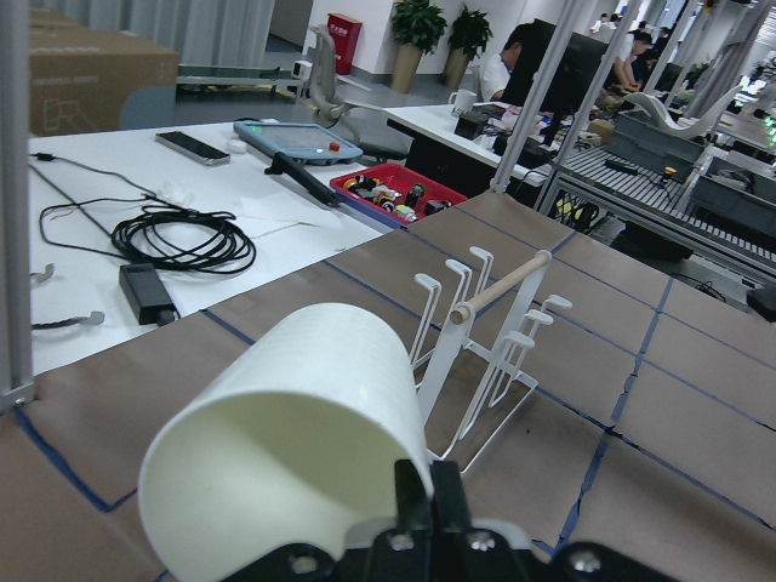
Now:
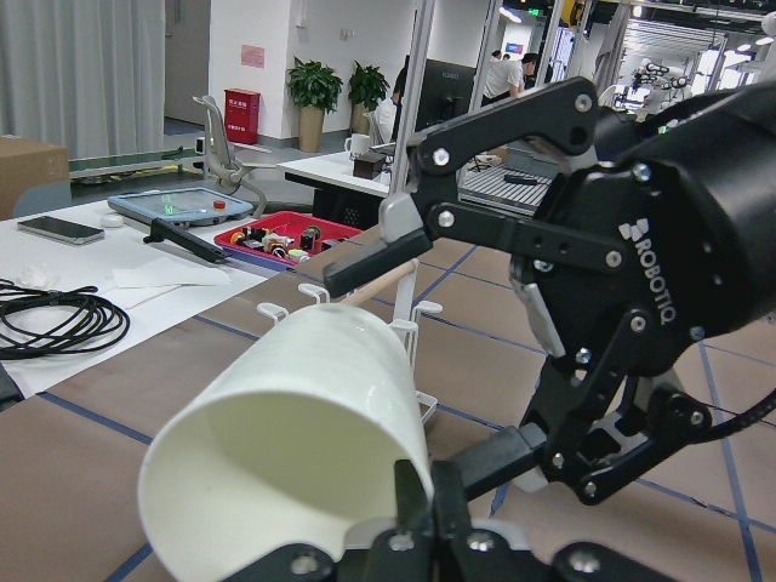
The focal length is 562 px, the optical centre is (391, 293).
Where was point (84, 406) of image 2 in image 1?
[239, 330]
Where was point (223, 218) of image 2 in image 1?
[335, 160]
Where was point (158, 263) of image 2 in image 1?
[278, 197]
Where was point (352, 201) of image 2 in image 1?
[448, 159]
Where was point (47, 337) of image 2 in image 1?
[190, 254]
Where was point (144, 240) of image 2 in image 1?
[265, 171]
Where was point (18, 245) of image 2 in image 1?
[156, 157]
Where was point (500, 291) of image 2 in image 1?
[596, 284]
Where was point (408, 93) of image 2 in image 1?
[542, 69]
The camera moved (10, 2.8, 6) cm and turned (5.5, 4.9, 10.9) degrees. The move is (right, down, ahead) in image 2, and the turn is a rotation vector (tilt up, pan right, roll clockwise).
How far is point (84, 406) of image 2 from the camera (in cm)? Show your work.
Same point in image 1: (239, 330)
Lens distortion: small
Without the rotation = (239, 330) rotated by (-5.5, -4.9, -10.9) degrees = (199, 420)
Parallax in x = 199 - 84 = 115 px
Pixels from centre = 199 - 391 = -192 px
Depth = (focal length * move right - pixels from centre * move ahead) / parallax = (562 * 10 - (-192) * 6) / 115 = (5620 - (-1152)) / 115 = 6772 / 115 = 58.9 cm
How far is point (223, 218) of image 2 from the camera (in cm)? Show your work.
Same point in image 1: (335, 160)
Lens distortion: small
Without the rotation = (335, 160) rotated by (-5.5, -4.9, -10.9) degrees = (268, 232)
Parallax in x = 268 - 223 = 45 px
Pixels from centre = 268 - 391 = -123 px
Depth = (focal length * move right - pixels from centre * move ahead) / parallax = (562 * 10 - (-123) * 6) / 45 = (5620 - (-738)) / 45 = 6358 / 45 = 141.3 cm
